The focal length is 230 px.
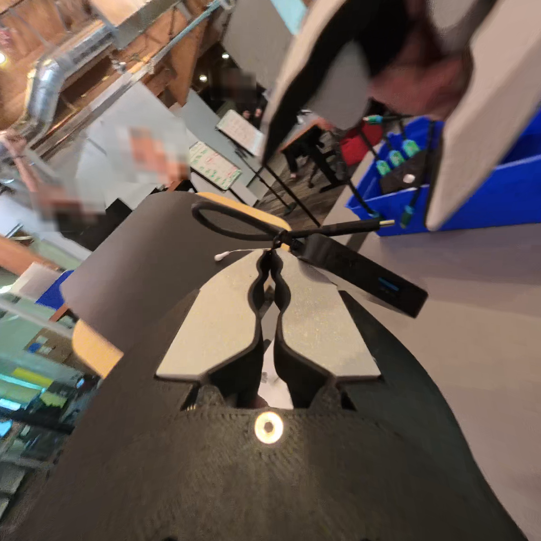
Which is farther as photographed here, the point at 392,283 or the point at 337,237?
the point at 337,237

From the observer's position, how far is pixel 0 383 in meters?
3.922

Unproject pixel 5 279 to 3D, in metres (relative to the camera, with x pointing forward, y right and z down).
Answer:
(3.523, -4.109, 0.147)

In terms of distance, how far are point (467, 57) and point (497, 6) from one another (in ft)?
0.034

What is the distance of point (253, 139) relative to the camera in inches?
62.47

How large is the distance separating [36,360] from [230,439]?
257.76 inches

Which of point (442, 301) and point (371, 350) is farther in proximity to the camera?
point (442, 301)

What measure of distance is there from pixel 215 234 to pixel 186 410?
0.363m

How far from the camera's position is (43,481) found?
318.2 centimetres

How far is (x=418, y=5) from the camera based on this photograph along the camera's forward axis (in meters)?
0.110

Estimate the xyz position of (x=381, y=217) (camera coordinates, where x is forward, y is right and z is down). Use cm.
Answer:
(39.3, 19.2, -9.1)

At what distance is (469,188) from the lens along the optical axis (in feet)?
0.223

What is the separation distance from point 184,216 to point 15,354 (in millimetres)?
6034

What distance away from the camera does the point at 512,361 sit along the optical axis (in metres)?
0.220

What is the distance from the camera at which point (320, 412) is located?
0.052 metres

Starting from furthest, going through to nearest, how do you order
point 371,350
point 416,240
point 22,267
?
point 22,267 > point 416,240 > point 371,350

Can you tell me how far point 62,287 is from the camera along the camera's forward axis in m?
0.455

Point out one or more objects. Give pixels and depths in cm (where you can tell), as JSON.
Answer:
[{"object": "short black cable", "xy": [228, 219]}, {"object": "blue bin", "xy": [497, 202], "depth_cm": 27.5}, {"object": "black switch", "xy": [360, 278], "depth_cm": 9.7}]
